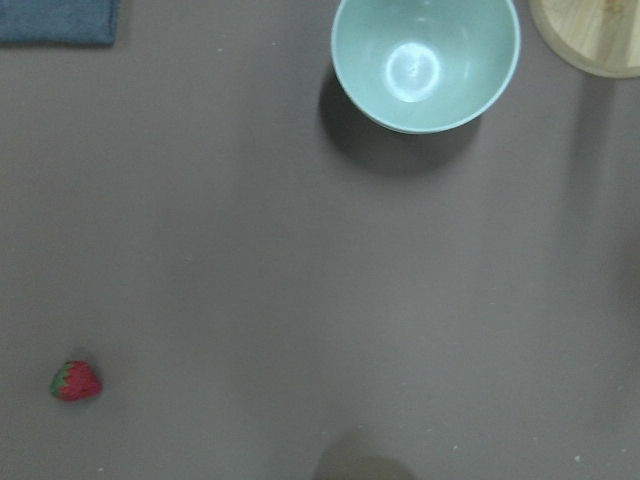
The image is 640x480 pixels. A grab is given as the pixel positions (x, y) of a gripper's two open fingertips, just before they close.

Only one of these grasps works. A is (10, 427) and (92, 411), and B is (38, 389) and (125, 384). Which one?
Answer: B

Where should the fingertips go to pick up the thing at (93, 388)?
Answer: [[69, 348], [94, 409]]

